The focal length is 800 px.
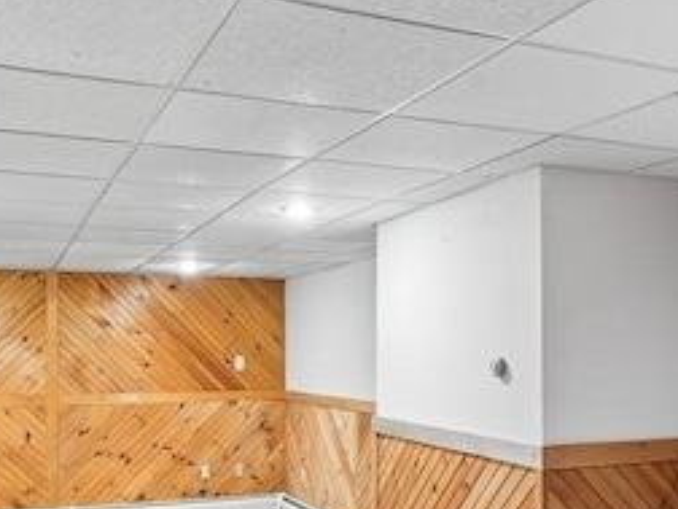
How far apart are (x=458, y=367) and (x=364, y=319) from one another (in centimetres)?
272

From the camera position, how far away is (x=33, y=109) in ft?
8.68

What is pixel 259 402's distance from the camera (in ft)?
26.6

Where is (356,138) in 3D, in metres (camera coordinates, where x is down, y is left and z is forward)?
(-0.41, -0.07, 3.00)

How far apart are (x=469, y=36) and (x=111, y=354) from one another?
636cm

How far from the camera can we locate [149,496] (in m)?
7.60

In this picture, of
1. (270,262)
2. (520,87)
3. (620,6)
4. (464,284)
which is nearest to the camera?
(620,6)

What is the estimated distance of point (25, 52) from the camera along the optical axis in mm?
2167

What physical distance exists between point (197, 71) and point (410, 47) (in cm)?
60

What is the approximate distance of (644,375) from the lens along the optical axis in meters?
3.53

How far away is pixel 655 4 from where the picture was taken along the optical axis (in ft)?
6.13

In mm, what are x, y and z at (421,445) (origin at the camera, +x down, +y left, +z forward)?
(1049, -447, 4242)

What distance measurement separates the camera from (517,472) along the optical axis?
343cm

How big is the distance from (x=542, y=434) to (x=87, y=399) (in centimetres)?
539

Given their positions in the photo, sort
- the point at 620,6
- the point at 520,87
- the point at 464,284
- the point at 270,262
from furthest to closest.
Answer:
1. the point at 270,262
2. the point at 464,284
3. the point at 520,87
4. the point at 620,6

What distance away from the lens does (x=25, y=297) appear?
7.47 m

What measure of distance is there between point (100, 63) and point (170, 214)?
2.42 m

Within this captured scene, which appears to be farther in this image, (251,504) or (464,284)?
(251,504)

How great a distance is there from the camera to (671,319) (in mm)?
3624

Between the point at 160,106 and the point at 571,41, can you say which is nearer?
the point at 571,41

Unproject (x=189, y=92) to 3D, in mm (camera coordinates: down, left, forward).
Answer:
(-475, 450, 2487)

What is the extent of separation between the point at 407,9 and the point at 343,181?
184cm

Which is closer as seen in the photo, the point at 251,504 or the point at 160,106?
the point at 160,106
